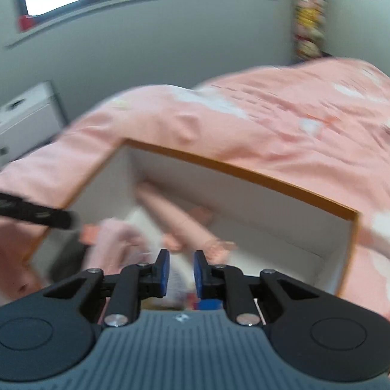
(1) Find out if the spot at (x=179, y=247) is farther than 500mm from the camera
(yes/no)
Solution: No.
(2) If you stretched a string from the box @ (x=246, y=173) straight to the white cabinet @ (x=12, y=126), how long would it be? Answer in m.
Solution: About 0.751m.
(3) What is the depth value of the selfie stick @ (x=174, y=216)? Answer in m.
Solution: About 0.298m.
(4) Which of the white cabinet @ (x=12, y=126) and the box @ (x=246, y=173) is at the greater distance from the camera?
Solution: The white cabinet.
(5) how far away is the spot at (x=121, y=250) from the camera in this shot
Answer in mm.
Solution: About 235mm.
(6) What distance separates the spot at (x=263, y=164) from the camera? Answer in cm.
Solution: About 36.9cm.
